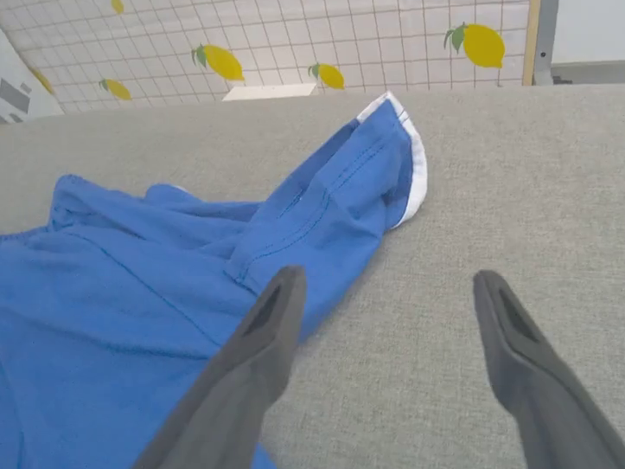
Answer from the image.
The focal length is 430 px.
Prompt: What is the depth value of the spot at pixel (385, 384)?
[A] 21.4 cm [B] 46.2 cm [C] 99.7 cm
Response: [A]

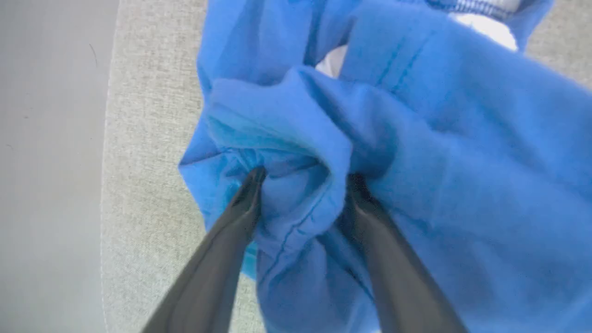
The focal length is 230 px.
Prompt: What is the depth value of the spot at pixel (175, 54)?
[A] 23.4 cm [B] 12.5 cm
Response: [B]

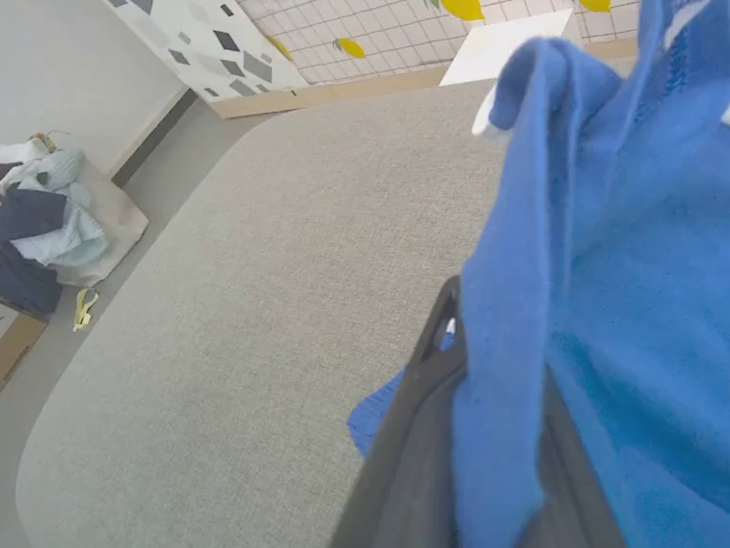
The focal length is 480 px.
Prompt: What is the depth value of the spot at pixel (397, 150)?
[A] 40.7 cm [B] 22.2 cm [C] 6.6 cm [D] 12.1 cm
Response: [A]

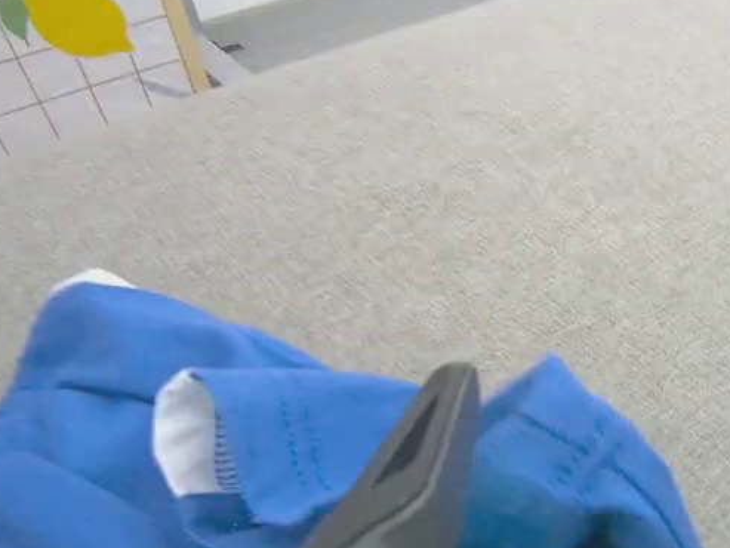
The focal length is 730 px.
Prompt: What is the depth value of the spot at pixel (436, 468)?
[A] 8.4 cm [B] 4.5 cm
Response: [A]

